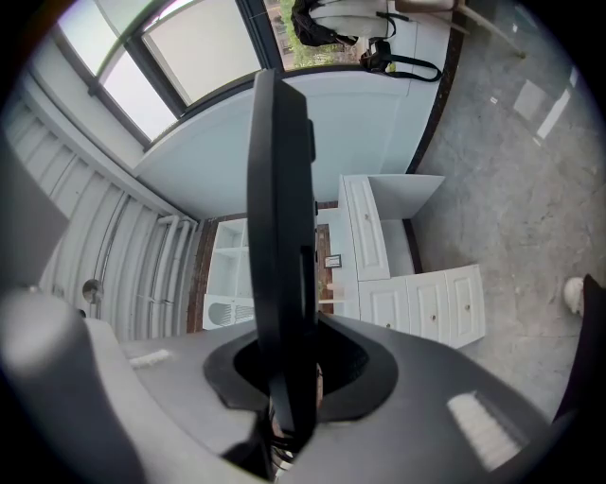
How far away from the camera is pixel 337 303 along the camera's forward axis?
38.52 inches

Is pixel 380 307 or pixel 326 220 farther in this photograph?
pixel 326 220

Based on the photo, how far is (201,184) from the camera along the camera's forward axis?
1161mm

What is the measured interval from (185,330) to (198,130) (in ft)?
6.358

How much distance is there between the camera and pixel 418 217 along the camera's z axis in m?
1.053

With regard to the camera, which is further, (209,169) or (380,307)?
(209,169)

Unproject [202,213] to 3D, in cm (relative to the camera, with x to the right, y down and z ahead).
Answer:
(-130.8, -36.2, 159.5)

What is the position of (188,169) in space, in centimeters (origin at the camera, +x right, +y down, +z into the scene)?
(-100.4, -62.6, 97.3)

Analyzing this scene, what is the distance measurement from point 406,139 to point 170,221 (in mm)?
2328

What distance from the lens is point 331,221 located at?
125.6cm

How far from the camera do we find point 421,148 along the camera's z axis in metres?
0.787

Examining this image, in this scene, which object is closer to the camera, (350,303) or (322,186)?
(350,303)

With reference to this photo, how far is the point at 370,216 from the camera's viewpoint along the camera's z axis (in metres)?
0.638

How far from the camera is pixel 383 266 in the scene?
21.82 inches

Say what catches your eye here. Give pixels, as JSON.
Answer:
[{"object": "desk", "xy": [407, 275]}]

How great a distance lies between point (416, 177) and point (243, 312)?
143.3 centimetres

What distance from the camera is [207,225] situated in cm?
167.4

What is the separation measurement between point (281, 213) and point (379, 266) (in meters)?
0.610
